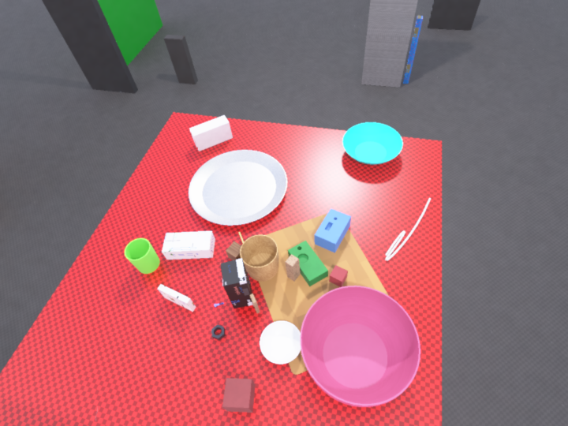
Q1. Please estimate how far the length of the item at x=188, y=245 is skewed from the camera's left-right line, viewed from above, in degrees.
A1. 0

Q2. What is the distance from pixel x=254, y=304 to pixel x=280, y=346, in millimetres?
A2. 99

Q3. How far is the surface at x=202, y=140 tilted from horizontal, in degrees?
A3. 90

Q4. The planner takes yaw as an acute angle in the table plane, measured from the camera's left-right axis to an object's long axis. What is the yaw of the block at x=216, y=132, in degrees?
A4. 27

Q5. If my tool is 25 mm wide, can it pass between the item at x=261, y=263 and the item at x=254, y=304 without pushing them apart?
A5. yes

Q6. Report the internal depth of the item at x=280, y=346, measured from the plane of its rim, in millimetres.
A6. 19

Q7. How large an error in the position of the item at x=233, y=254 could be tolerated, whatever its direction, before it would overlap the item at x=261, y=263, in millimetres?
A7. 14

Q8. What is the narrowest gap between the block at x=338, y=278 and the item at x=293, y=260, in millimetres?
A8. 67

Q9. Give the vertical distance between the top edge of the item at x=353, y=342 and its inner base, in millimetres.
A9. 88

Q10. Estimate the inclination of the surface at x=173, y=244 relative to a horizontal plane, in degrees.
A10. 0

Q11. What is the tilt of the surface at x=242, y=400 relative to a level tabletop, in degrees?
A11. 0

